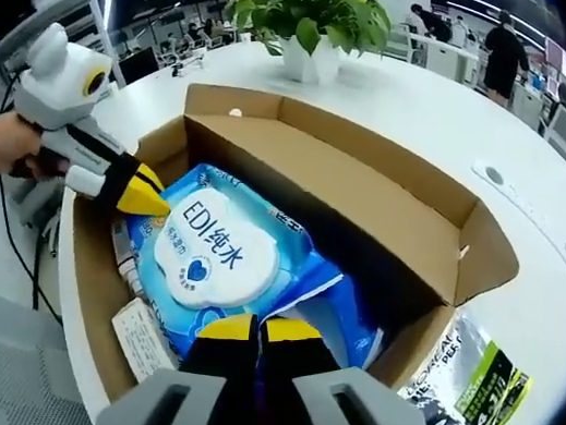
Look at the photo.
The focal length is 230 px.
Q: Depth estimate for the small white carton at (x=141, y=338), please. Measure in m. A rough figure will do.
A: 0.10m
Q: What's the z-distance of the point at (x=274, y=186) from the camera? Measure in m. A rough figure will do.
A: 0.16m
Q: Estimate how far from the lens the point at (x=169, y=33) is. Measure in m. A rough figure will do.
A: 4.20m
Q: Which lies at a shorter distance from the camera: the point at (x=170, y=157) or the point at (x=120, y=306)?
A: the point at (x=120, y=306)
